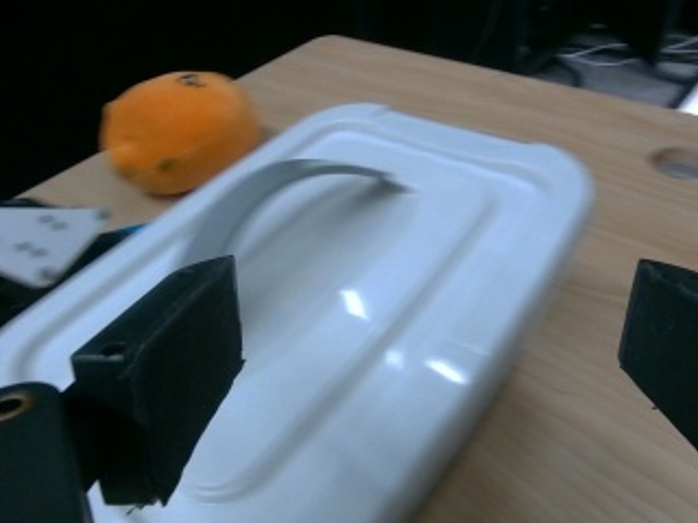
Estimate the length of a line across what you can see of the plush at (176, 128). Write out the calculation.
True size ≈ 13.8 cm
Opposite edges: (113, 167), (240, 91)
Apparent size = √((240 - 113)² + (167 - 91)²) = 148 px
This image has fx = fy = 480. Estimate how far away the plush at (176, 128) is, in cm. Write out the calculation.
Depth = focal length · true size / apparent size = 480 · 13.8 / 148 = 44.8 cm
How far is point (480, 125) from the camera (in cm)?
49.4
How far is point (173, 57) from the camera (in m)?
1.054
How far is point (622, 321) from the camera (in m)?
0.307
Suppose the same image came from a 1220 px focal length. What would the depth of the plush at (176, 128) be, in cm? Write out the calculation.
Depth = focal length · true size / apparent size = 1220 · 13.8 / 148 = 113.8 cm
